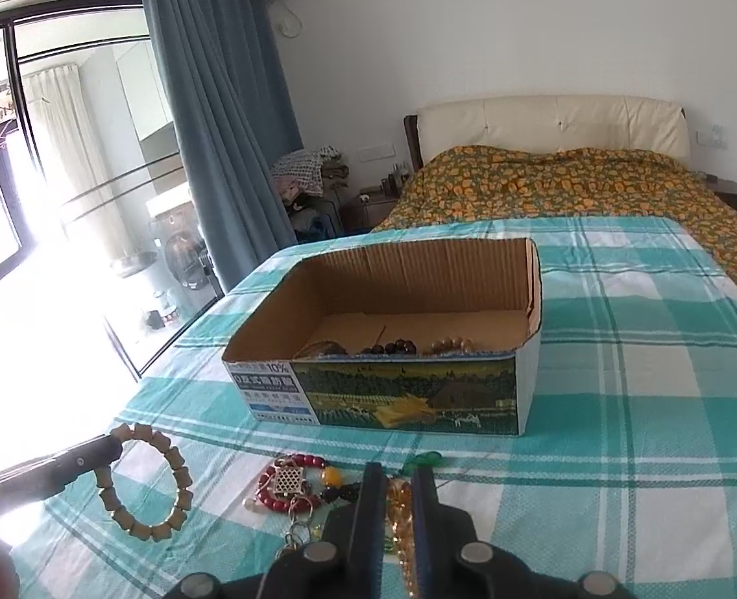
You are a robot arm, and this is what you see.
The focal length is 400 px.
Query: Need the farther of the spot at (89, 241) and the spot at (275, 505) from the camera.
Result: spot at (89, 241)
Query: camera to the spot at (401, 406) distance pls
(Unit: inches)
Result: 12.5
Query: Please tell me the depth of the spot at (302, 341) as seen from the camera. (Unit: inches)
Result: 19.7
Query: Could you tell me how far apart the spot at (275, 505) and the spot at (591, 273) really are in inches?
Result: 19.1
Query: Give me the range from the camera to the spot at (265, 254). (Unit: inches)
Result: 80.1
